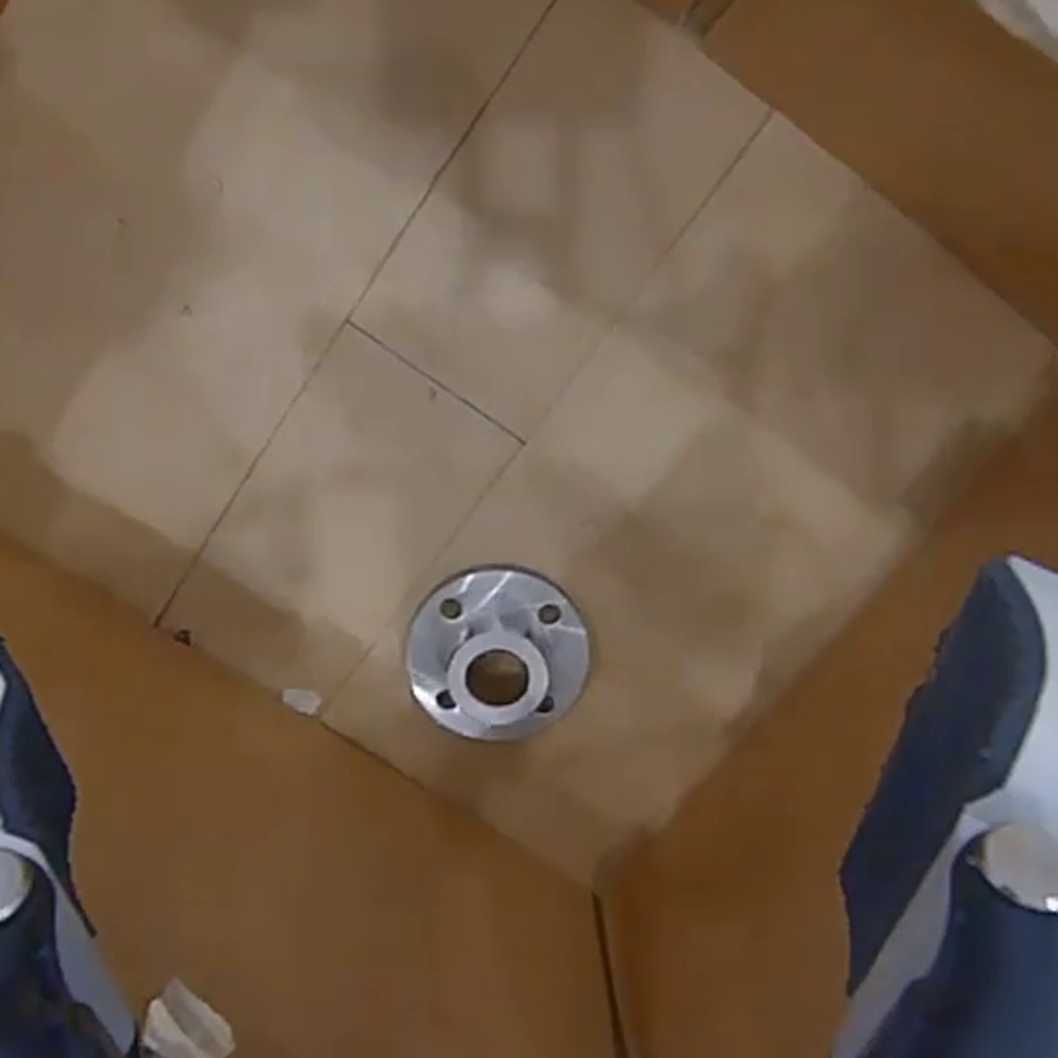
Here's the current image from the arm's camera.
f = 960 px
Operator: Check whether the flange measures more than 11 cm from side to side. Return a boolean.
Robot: false
